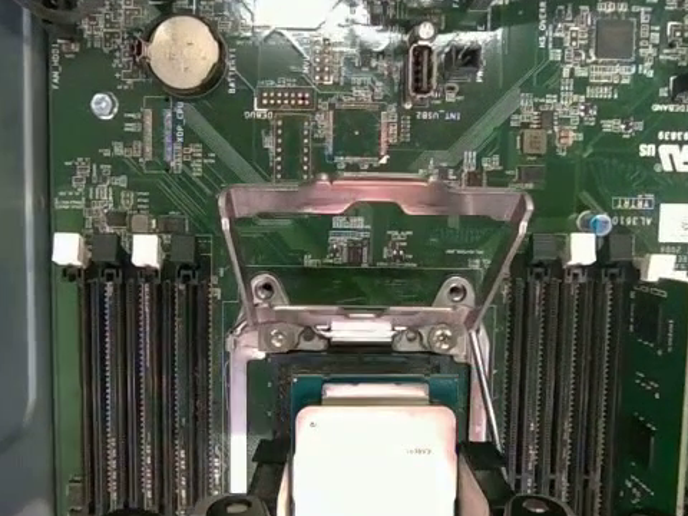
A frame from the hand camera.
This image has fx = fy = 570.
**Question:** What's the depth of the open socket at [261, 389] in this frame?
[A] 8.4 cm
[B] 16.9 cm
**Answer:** [B] 16.9 cm

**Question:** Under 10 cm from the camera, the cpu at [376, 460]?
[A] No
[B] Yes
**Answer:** [A] No

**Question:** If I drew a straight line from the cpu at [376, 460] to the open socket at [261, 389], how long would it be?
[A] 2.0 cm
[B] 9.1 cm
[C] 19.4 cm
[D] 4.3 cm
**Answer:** [D] 4.3 cm

